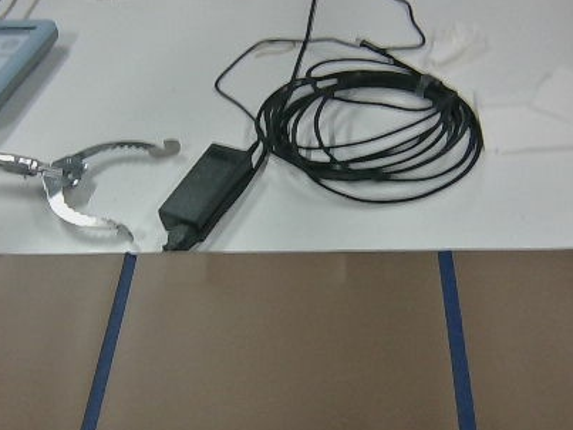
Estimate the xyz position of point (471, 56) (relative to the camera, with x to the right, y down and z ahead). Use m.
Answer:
(0.211, -0.181, 0.780)

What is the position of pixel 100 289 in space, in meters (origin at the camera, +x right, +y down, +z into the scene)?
(-0.141, 0.056, 0.492)

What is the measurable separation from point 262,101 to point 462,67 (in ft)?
0.751

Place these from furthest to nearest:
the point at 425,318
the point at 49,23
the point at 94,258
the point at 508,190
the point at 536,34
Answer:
the point at 49,23
the point at 536,34
the point at 508,190
the point at 94,258
the point at 425,318

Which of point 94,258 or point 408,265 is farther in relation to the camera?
point 94,258

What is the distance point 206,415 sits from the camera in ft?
1.357

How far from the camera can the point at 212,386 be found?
427mm

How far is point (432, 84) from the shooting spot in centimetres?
72.9

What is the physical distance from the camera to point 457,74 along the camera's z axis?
75.9cm

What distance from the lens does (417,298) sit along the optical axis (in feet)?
1.513

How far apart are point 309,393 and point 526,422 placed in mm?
131

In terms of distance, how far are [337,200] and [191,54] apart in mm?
329

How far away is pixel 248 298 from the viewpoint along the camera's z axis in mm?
475

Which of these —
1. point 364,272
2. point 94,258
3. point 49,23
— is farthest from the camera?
point 49,23

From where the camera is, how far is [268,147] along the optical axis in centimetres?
69.3

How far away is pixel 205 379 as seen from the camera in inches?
16.97

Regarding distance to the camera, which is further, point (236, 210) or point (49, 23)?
point (49, 23)

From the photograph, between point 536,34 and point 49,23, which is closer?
point 536,34

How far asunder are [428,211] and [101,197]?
327 millimetres

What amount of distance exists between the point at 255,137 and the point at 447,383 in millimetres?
387

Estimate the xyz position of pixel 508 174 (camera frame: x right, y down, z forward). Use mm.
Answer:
(211, -38, 644)

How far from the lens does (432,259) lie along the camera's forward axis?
482 mm
